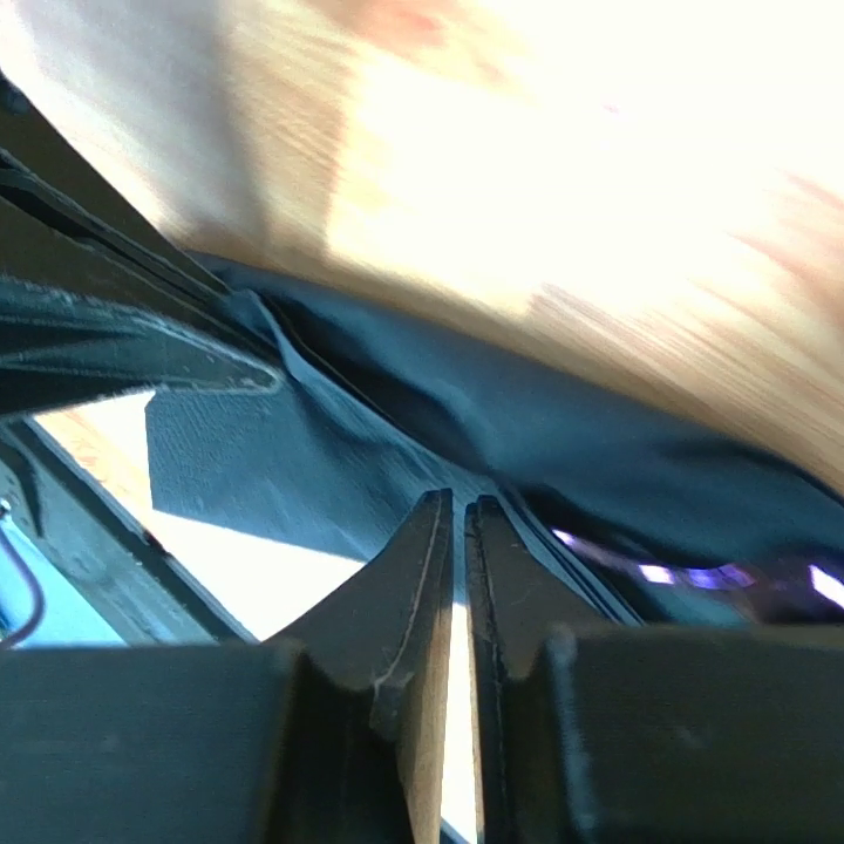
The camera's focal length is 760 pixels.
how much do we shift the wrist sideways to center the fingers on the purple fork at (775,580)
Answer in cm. That's 5.3 cm to the right.
